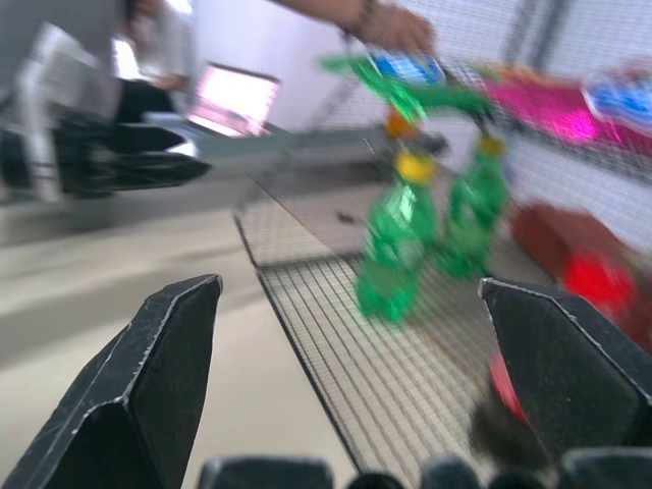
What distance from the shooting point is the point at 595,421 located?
0.212 ft

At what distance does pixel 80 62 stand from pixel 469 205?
35.9 cm

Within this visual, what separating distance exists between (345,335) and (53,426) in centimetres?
30.8

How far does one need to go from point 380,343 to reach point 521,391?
0.885 ft

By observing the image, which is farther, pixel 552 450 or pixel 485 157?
pixel 485 157

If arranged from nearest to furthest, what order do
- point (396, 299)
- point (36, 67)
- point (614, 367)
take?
point (614, 367), point (36, 67), point (396, 299)

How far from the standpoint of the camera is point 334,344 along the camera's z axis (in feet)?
1.120

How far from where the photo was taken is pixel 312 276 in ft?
1.353

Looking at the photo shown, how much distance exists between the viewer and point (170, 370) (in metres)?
0.069

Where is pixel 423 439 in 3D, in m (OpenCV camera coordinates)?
(0.071, 0.137, 0.277)

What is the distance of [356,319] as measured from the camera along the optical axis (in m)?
0.371

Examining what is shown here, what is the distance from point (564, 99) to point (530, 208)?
1.043 feet

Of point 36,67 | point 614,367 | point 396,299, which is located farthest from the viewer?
point 396,299

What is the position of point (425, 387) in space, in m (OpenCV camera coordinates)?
(0.082, 0.114, 0.315)

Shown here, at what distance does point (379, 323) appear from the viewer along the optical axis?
36.9 centimetres

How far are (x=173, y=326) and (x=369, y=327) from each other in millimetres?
307

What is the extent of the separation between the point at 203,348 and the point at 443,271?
0.394m

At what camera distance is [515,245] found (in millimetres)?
496

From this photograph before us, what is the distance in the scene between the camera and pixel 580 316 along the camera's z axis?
0.072 metres

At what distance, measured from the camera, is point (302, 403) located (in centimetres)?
28.9

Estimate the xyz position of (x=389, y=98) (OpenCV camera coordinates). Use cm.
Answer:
(4.1, -8.7, 23.8)

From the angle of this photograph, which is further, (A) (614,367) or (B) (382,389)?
(B) (382,389)

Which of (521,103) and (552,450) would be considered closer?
(552,450)
